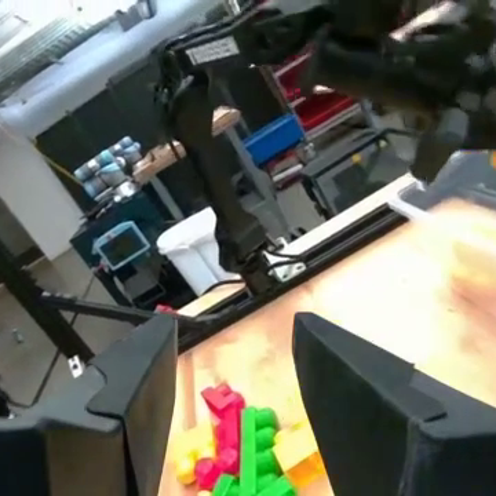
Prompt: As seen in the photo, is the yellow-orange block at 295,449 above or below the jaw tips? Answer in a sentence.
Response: The yellow-orange block at 295,449 appears below the jaw tips in the photo.

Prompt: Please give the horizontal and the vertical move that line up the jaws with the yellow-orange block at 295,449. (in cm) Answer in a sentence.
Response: I'd say 9.1 centimeters right and 30.1 centimeters down.

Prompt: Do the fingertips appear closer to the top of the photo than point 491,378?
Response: Yes.

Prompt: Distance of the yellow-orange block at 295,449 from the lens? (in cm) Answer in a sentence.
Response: It's roughly 46.1 centimeters from the lens.

